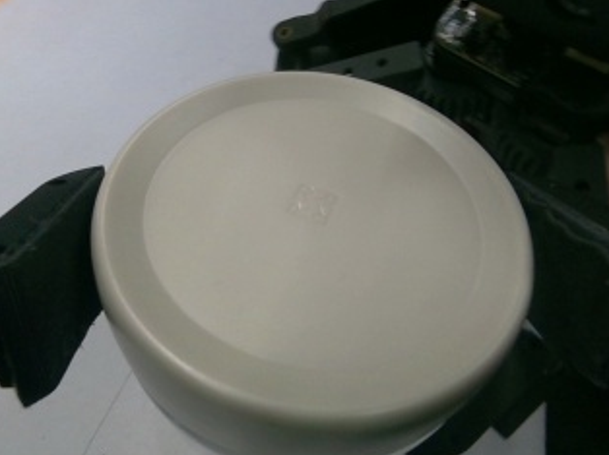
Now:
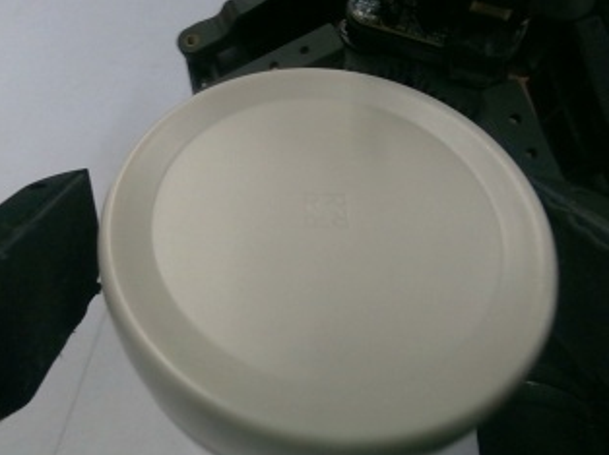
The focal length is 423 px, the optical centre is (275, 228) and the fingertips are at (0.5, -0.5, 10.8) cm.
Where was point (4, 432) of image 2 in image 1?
[33, 418]
